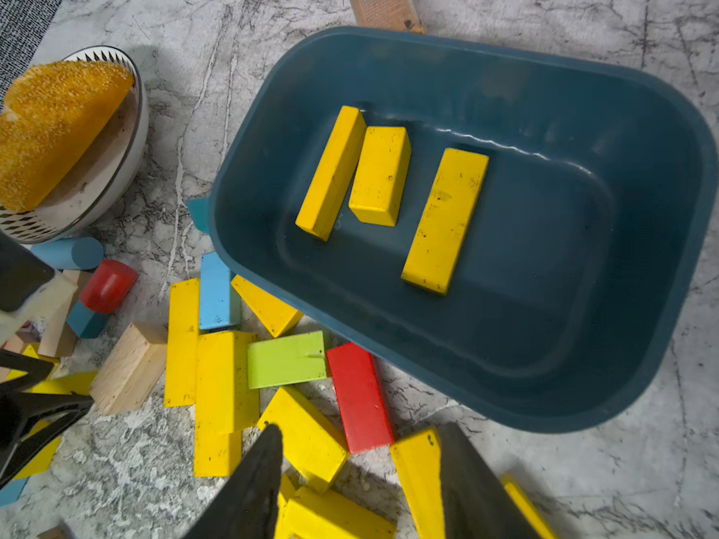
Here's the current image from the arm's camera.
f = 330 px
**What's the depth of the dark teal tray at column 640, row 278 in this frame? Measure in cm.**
15.4 centimeters

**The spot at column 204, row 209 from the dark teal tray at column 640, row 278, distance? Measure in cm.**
27.6 centimeters

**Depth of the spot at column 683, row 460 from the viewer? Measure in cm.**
16.8 centimeters

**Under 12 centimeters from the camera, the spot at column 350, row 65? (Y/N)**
N

